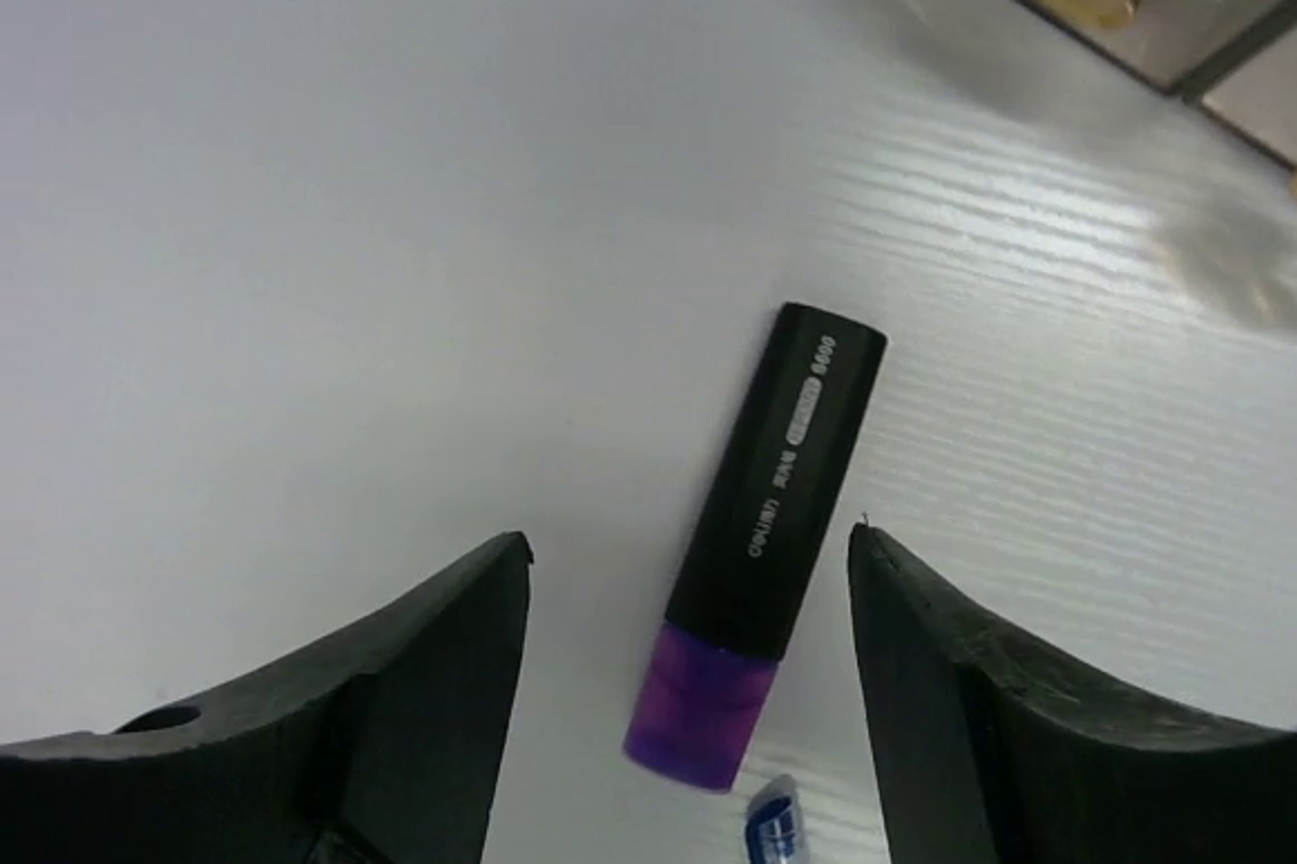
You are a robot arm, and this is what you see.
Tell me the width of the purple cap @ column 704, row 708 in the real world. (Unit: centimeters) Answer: 2.5 centimeters
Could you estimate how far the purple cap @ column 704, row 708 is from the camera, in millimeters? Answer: 185 millimeters
